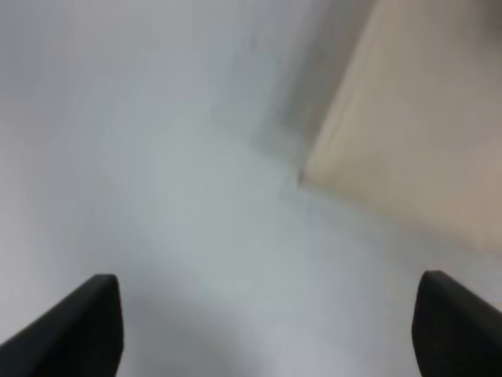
the white linen bag at (415, 133) distance along gripper axis:
22.8 centimeters
the white linen bag at (415, 133) left-right relation to gripper:
right
